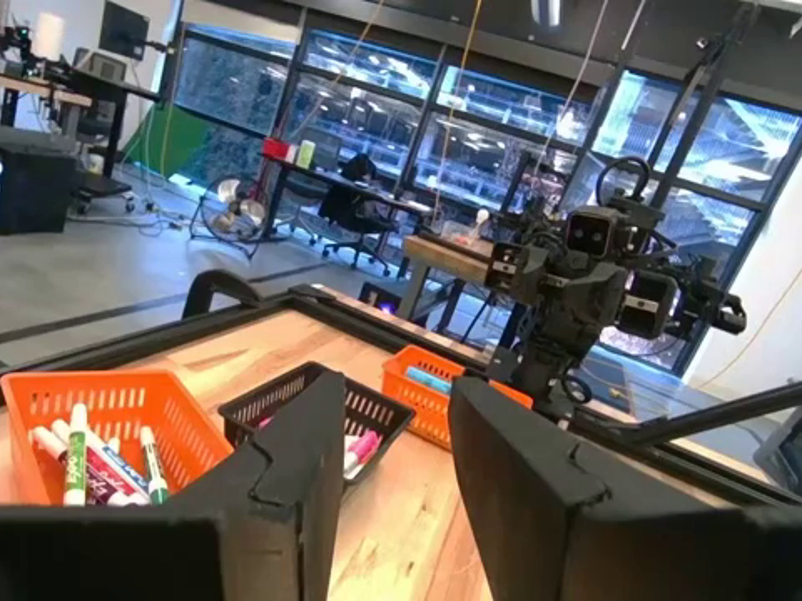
**What's the left-right and up-down distance between where the gripper is pointing and the green marker seen at (156, 481)? Answer in a sentence.**
Shift 130 mm to the left and 158 mm down.

**distance camera the green marker seen at (156, 481)
Tell me briefly.**
Around 329 mm.

**How much reach is still needed along the approach axis to get level with the black basket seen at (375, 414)? Answer in a sentence.**
The black basket is 333 mm ahead.

